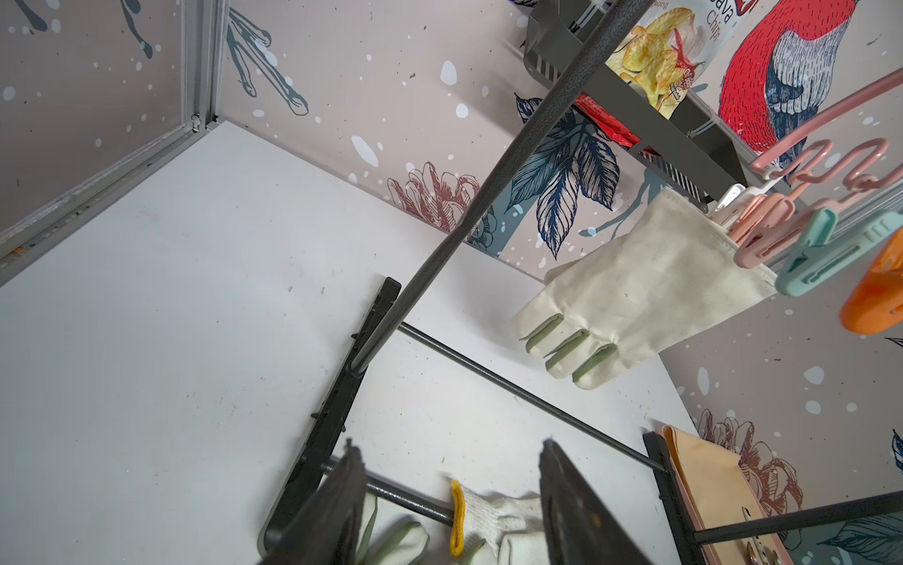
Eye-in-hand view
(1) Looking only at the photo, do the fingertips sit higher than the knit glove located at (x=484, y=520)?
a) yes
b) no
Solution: a
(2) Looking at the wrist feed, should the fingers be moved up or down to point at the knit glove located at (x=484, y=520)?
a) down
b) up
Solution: a
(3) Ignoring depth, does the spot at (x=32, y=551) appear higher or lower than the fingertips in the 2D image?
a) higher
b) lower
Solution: b
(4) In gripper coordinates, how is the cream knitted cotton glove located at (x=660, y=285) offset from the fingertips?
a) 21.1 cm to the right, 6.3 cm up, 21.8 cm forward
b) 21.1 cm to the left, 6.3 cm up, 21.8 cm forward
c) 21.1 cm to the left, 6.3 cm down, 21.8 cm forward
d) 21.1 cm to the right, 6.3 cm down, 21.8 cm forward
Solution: d
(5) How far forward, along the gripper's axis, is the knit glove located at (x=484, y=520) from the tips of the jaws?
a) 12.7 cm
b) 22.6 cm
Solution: a
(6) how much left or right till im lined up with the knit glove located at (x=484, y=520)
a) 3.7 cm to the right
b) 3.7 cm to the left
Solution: a
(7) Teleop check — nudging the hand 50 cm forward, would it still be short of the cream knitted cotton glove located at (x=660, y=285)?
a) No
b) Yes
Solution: a
